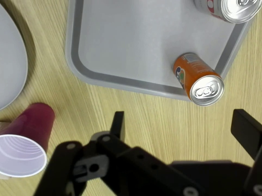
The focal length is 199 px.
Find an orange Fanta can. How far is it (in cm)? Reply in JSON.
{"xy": [197, 74], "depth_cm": 29.9}
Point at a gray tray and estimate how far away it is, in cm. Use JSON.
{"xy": [128, 54], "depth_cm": 36.9}
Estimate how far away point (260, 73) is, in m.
0.420
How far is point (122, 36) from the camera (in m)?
0.352
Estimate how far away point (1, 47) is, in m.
0.338
